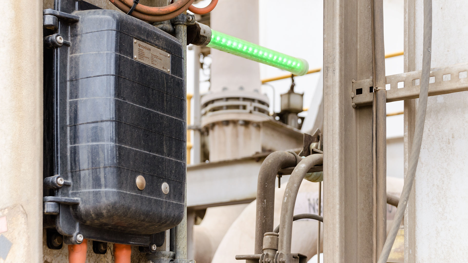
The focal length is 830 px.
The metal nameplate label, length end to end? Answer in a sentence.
The actual length of the metal nameplate label is close to 0.1m.

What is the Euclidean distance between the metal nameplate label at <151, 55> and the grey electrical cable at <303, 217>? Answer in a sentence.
The Euclidean distance from the metal nameplate label at <151, 55> to the grey electrical cable at <303, 217> measures 0.9m.

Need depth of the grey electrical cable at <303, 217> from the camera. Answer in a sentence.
The distance from the camera to the grey electrical cable at <303, 217> comes out to 2.5m.

